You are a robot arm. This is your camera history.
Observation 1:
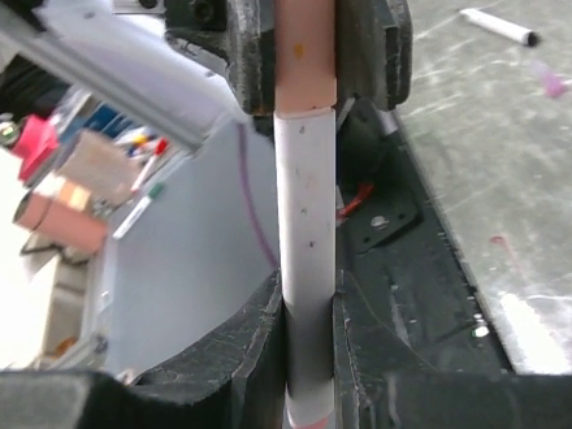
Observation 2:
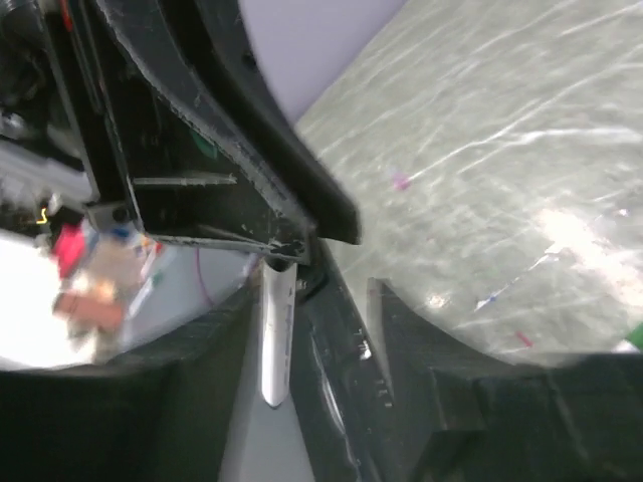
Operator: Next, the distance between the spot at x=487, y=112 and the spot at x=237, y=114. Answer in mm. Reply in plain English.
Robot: Around 396 millimeters, point to point.
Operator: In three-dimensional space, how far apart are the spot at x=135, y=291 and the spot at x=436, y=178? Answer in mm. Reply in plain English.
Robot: 741 millimeters
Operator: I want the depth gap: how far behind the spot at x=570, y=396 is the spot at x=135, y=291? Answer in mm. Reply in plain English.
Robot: Roughly 865 millimeters farther from the camera.
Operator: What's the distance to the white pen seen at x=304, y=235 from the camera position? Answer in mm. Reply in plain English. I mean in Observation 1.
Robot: It's roughly 112 millimeters from the lens.
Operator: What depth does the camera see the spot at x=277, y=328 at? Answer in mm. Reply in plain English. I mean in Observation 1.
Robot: Roughly 107 millimeters.
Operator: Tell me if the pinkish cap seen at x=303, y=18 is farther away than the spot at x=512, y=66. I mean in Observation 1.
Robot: nope
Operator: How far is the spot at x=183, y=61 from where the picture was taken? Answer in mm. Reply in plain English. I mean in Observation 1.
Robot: 431 millimeters from the camera.
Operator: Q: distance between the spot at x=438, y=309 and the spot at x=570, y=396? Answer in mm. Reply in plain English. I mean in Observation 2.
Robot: About 374 millimeters, straight-line.
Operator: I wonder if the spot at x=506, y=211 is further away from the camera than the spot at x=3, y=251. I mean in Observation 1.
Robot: nope
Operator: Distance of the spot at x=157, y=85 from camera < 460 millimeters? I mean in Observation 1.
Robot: nope
